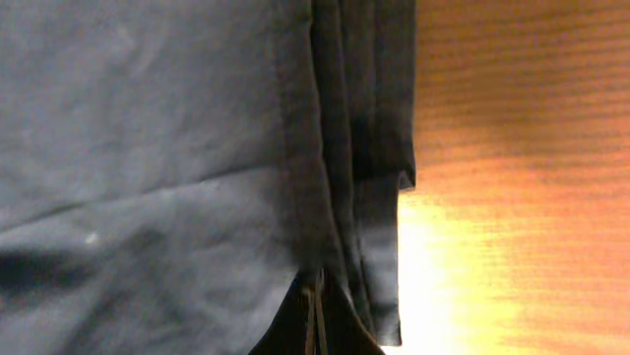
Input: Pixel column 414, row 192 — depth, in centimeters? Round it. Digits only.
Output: 11
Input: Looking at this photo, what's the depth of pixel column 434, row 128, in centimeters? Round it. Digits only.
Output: 10
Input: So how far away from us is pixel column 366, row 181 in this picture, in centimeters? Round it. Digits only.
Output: 10
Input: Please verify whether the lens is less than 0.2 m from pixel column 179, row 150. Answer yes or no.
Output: yes
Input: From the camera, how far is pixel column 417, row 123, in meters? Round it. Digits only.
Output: 0.10
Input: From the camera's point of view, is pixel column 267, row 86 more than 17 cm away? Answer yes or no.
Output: no
